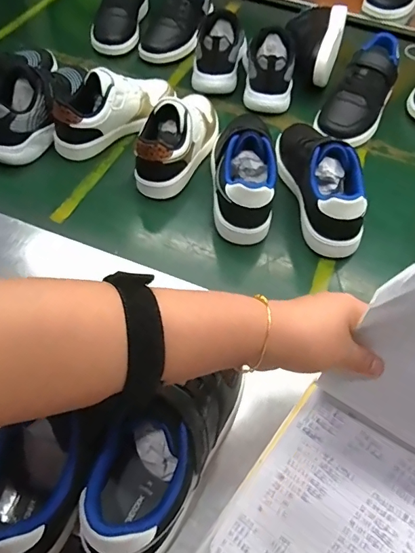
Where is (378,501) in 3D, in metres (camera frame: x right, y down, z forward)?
(0.148, 0.194, 0.383)

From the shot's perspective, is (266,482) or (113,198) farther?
(113,198)

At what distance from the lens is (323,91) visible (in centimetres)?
81.1

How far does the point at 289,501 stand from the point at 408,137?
665 millimetres

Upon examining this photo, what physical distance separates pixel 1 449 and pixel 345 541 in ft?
0.932

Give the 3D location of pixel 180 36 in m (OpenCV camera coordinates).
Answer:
(-0.049, -0.436, 0.805)

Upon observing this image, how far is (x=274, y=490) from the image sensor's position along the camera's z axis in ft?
1.248

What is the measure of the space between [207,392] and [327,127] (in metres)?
0.495

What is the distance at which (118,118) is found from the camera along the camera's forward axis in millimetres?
646

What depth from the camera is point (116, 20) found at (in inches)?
30.66

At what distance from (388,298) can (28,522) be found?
28.2 centimetres

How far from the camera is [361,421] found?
1.376ft

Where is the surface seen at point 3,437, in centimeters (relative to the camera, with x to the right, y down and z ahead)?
(-15.5, 12.2, 33.7)

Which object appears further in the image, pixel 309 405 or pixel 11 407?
pixel 309 405

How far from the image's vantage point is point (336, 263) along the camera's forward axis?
0.569 meters

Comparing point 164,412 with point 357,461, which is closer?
point 164,412

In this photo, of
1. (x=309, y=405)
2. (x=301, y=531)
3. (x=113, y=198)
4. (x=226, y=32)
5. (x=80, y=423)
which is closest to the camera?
(x=80, y=423)

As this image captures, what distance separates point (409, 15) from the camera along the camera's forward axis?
3.092 feet

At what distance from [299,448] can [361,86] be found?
1.821 ft

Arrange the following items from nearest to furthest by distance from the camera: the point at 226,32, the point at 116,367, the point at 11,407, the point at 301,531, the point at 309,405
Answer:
the point at 11,407, the point at 116,367, the point at 301,531, the point at 309,405, the point at 226,32

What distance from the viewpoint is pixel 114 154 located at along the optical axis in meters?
0.667

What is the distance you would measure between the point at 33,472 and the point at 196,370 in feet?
0.628

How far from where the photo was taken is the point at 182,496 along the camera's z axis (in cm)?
32.3
